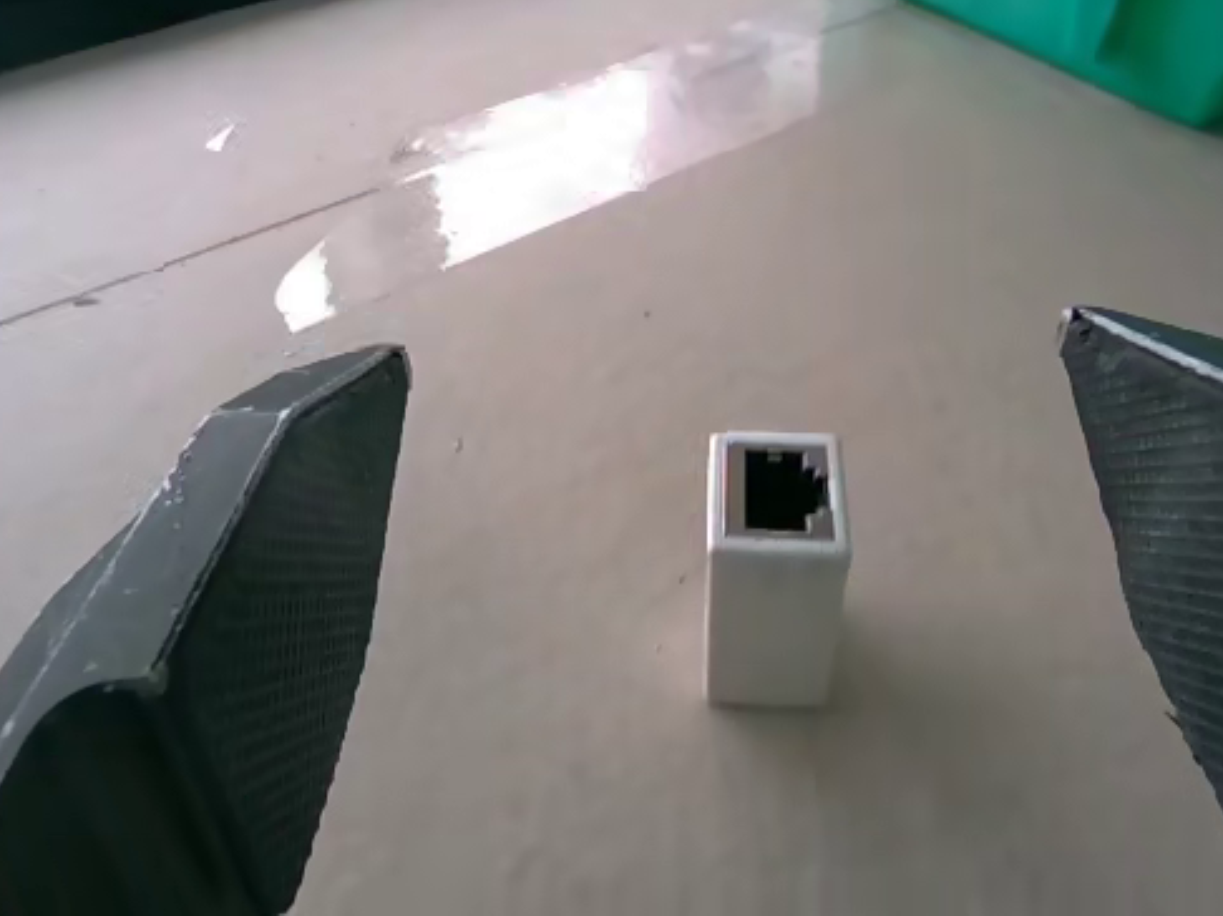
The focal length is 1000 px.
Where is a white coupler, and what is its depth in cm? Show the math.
Position in the image: (778, 567)
Edges: (708, 569), (847, 571)
Size in the image = sqrt((847 - 708)^2 + (571 - 569)^2) = 139 px
Actual size: about 1.7 cm
Distance = focal length * actual size / size in the image = 1000 * 1.7 / 139 = 12.2 cm
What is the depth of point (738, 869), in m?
0.119
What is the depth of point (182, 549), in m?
0.063
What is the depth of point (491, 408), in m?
0.183
